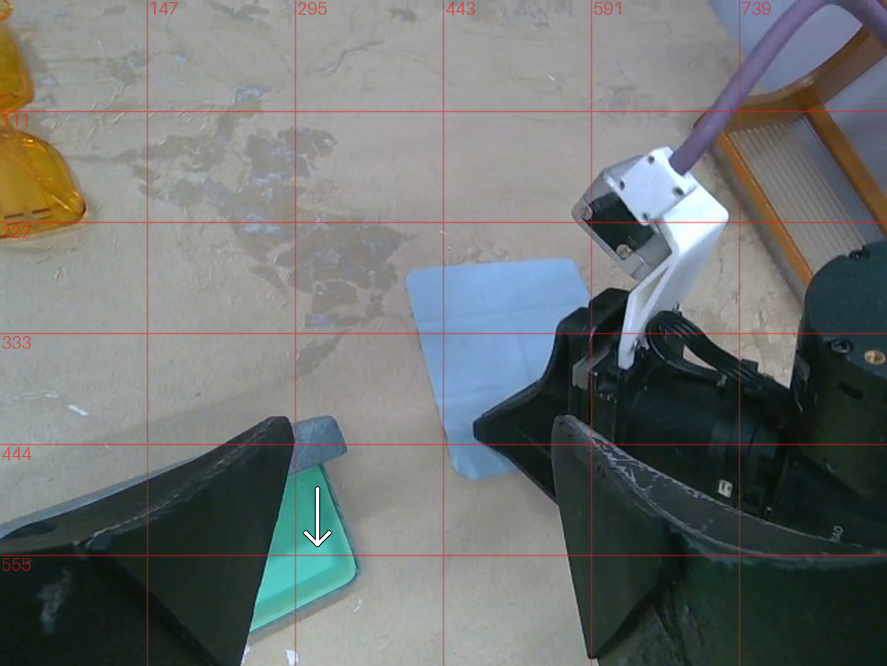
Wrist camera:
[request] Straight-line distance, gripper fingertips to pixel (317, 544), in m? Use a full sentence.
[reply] The gap between the jaw tips and pixel (317, 544) is about 0.160 metres.
